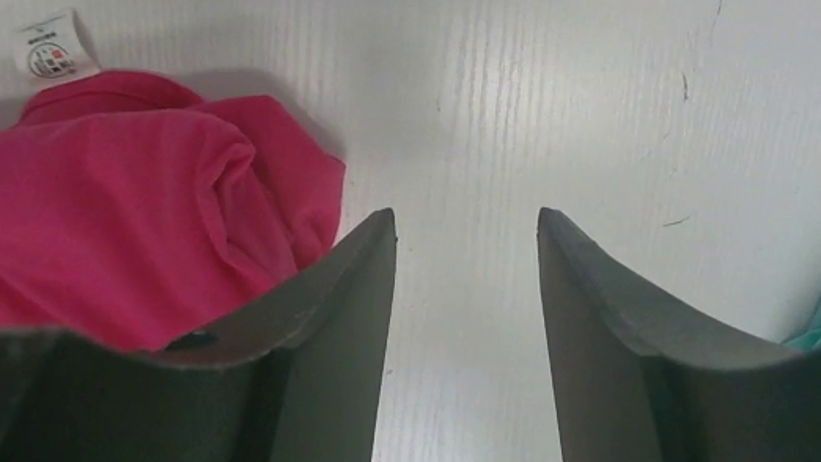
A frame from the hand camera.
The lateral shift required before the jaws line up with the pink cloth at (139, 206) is 11.2 centimetres to the left.
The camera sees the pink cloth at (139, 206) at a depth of 20.9 centimetres.
